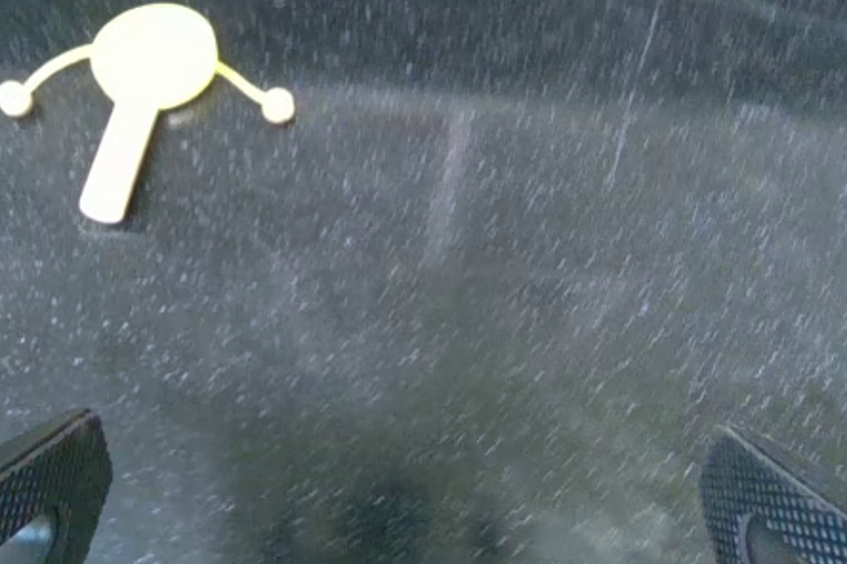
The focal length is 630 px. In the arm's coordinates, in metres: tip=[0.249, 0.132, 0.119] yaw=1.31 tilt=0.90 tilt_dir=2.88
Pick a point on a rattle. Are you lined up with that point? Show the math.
Rattle: pixel (145, 77)
Spot straight below the gripper: (403, 466)
Error right in the picture ≈ -0.102 m
Error up in the picture ≈ 0.133 m
Picture right, in the arm's axes = (cos(yaw), sin(yaw)) = (cos(1.31), sin(1.31)) = (0.258, 0.966)
Picture up, in the arm's axes = (-sin(yaw), cos(yaw)) = (-0.966, 0.258)
Move = error right × picture right + error up × picture up = -0.102 × (0.258, 0.966) + 0.133 × (-0.966, 0.258) = (-0.155, -0.064) m
New position = tip + move = (0.249, 0.132) + (-0.155, -0.064) = (0.094, 0.068) m
Distance to move = √((-0.155)² + (-0.064)²) = 0.168 m
Lined up (within 0.02 m)? 0.168 ≥ 0.02, so no
